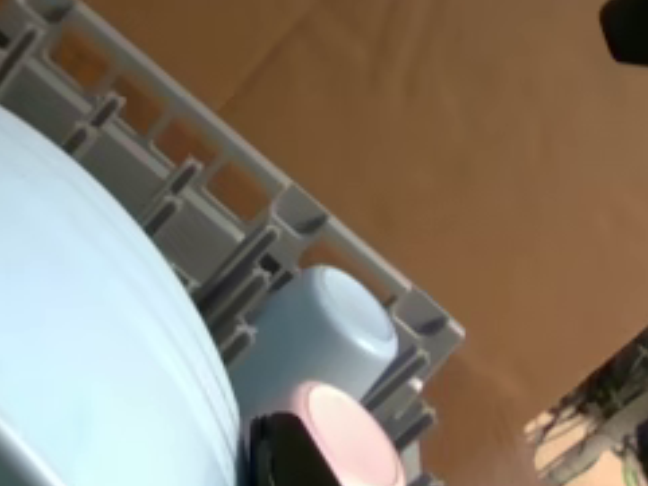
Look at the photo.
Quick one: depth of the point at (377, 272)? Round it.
About 0.51 m
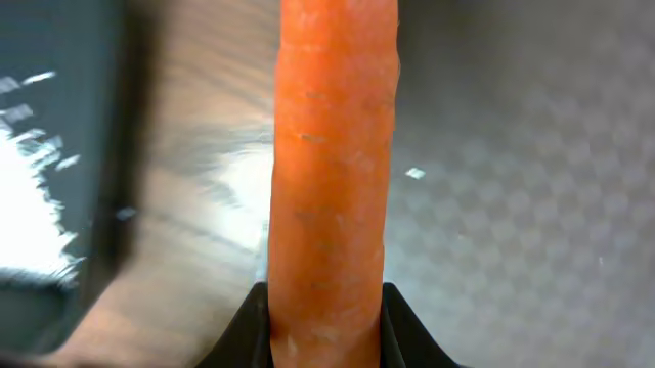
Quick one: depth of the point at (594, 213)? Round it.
About 0.19 m
